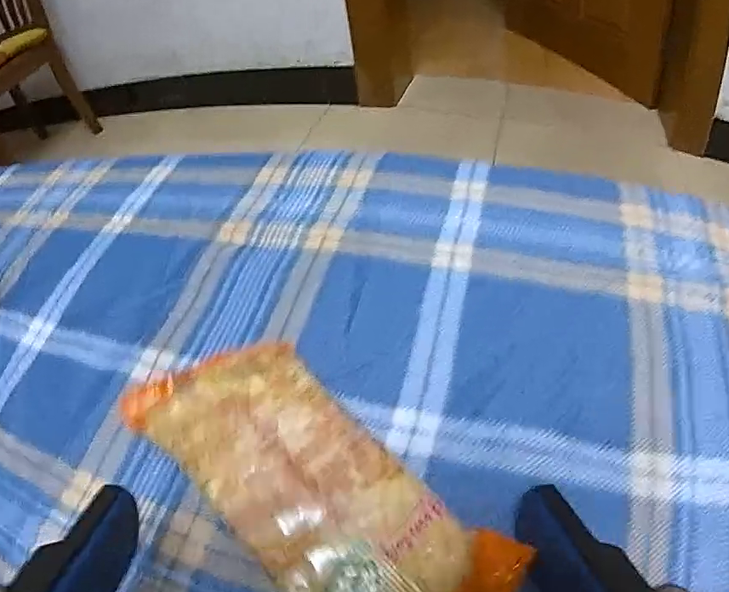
**Question:** How far from the camera would you say the plaid-covered table at <619, 353> is in centimeters? Digits only.
**Answer:** 14.2

**Question:** Estimate the distance between the camera and the snack wrapper at <322, 519>. (Unit: centimeters) Digits only.
**Answer:** 9.9

**Question:** farther from camera: the point at <525, 109> than the point at <638, 460>?
**Answer:** Yes.

**Question:** Estimate how far the snack wrapper at <322, 519> lies from the plaid-covered table at <619, 353> in the physical scene. (Unit: centimeters) Digits only.
**Answer:** 9.9

**Question:** So which is further, the point at <508, 509> or the point at <348, 247>?
**Answer:** point at <348, 247>

**Question:** Is it the case that the point at <44, 155> lies farther from the camera than the point at <492, 377>?
**Answer:** Yes.

